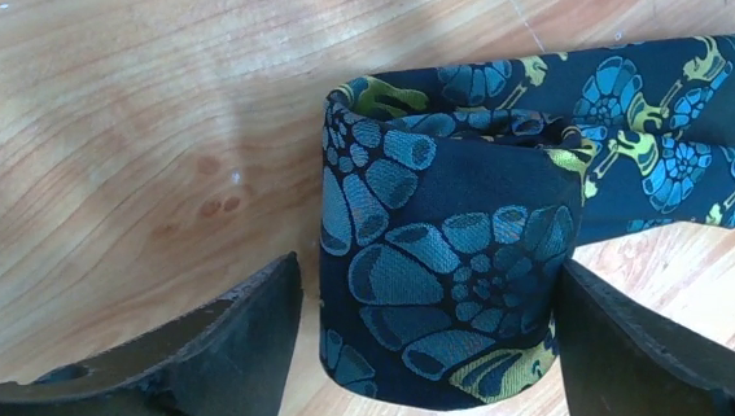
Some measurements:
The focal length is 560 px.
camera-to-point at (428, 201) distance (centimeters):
11.5
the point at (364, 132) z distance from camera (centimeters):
11.7
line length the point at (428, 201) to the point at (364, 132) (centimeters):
1.9
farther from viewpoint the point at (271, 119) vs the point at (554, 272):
point at (271, 119)
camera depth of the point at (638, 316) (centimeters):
9.8
